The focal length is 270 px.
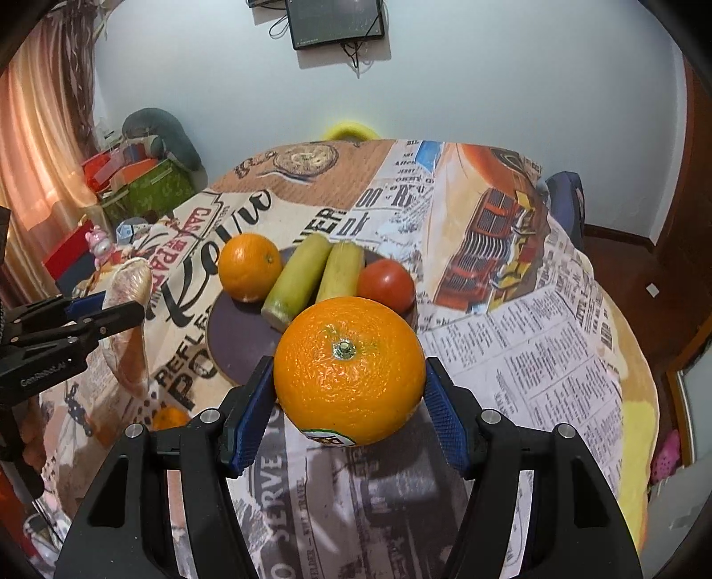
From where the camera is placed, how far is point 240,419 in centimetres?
7.4

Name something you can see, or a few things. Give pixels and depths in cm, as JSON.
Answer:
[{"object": "tablecloth", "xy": [534, 321], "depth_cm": 21.2}, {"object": "dark plate", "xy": [240, 343], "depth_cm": 23.3}, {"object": "cloth-covered table", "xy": [511, 321], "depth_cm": 21.7}]

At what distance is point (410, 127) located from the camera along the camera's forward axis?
1.06 metres

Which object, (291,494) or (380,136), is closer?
(291,494)

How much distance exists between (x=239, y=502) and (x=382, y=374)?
147 millimetres

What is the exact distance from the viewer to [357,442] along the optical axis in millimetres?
92

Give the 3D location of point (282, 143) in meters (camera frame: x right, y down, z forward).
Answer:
(-0.329, -0.761, 1.207)

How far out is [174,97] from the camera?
100.9 centimetres

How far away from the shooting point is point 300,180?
0.47m

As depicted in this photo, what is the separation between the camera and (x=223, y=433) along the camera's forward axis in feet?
0.23

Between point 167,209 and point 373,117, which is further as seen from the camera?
point 167,209

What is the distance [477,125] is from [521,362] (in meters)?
1.22

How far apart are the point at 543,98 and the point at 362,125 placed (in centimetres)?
89.5

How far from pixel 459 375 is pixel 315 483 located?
133mm

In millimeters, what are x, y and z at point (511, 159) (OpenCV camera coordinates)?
(323, -268, 426)

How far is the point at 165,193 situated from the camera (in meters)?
1.20

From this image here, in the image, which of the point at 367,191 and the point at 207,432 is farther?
the point at 367,191

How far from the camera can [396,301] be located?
0.21m
